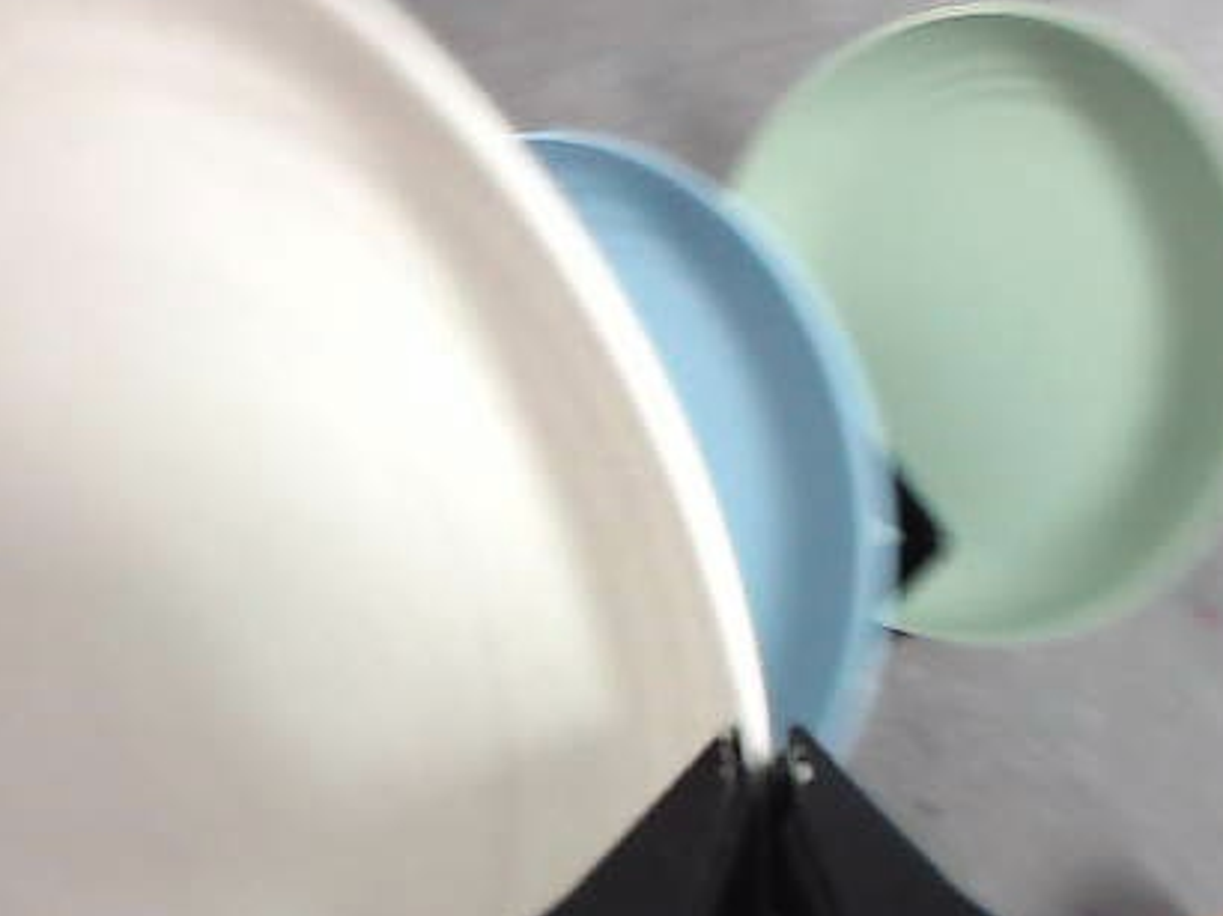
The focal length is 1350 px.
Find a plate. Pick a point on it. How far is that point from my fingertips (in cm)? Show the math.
Where the fingertips would meet: pixel (761, 774), depth ≈ 13.3 cm
Plate: pixel (1033, 237), depth ≈ 43.0 cm
Forward = object depth − fingertip depth = 43.0 − 13.3 = 29.7 cm
Right of the fingertips ≈ 8.6 cm
Down from the fingertips ≈ -11.1 cm
Straight-line distance = √(forward² + right² + down²) = √(29.7² + 8.6² + (-11.1)²) = 32.9 cm
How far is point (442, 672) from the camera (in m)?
0.15
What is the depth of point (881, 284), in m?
0.46
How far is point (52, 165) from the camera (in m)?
0.15
